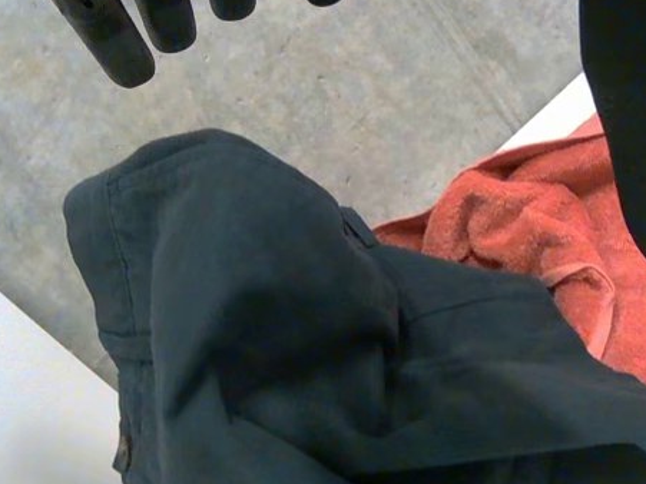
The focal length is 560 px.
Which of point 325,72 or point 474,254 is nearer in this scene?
point 474,254

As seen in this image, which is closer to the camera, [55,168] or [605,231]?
[605,231]

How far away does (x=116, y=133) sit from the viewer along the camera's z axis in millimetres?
596

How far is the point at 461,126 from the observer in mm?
680

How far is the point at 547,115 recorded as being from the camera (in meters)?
0.681

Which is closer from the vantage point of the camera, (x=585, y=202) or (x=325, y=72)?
(x=585, y=202)

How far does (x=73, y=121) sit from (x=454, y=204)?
401 mm

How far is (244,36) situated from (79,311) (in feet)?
1.152

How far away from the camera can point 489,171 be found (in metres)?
0.445

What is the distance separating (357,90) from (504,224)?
0.949ft

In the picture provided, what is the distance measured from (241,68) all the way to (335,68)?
0.106 metres

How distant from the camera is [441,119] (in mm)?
672

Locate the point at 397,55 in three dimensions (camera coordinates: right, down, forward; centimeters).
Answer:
(8.7, -21.8, 64.3)

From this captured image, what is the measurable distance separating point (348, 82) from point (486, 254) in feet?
0.996

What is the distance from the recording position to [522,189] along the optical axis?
422 mm

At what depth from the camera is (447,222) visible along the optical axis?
1.446 ft

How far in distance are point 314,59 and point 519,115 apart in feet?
0.886

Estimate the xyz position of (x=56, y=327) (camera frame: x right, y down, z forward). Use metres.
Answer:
(-0.291, 0.093, 0.625)

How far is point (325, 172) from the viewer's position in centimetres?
65.5

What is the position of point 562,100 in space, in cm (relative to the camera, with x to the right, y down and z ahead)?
(29.9, -17.7, 68.5)

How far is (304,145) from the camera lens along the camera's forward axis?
2.108 ft
